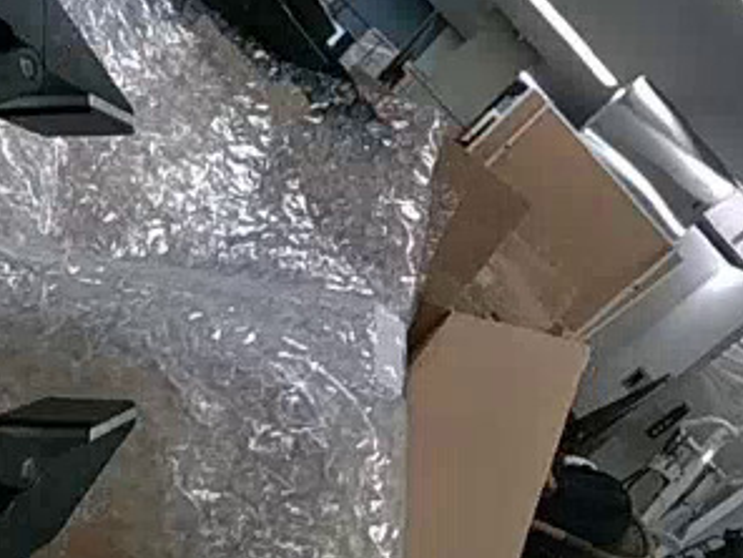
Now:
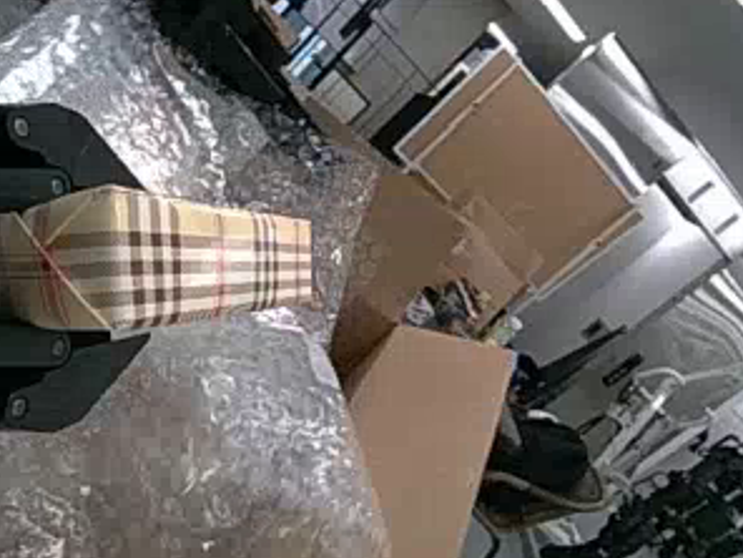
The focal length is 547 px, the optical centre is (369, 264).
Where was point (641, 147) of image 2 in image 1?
[678, 188]
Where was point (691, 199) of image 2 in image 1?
[734, 241]
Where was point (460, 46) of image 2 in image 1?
[491, 94]
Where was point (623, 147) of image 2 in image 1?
[659, 188]
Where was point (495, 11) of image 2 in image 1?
[525, 59]
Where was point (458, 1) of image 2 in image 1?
[487, 50]
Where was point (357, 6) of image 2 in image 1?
[390, 58]
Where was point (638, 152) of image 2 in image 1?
[675, 193]
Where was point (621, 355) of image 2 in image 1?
[665, 406]
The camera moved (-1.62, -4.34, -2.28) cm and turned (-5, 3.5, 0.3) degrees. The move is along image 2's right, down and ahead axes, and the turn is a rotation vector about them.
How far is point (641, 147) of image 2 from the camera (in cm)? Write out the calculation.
In image 1: (678, 188)
Lens distortion: small
Corrected for the turn = (678, 188) rotated by (5, -3.5, -0.3) degrees = (639, 140)
Shift in y = 140 - 147 = -7 px, too small to triangulate
Estimated depth ≈ 427.9 cm
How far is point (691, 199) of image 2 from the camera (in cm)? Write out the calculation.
In image 1: (734, 241)
Lens distortion: small
Corrected for the turn = (734, 241) rotated by (5, -3.5, -0.3) degrees = (690, 193)
Shift in y = 193 - 199 = -6 px, too small to triangulate
Estimated depth ≈ 424.8 cm
